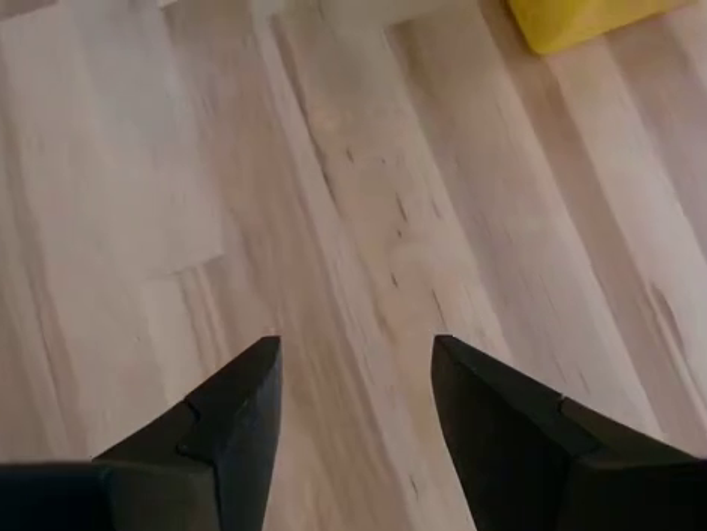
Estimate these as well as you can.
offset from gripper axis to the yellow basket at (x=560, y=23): 3 inches right; 3 inches up
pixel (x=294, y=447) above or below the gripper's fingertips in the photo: below
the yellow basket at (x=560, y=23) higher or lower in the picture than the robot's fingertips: higher
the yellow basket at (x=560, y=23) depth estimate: 7 inches
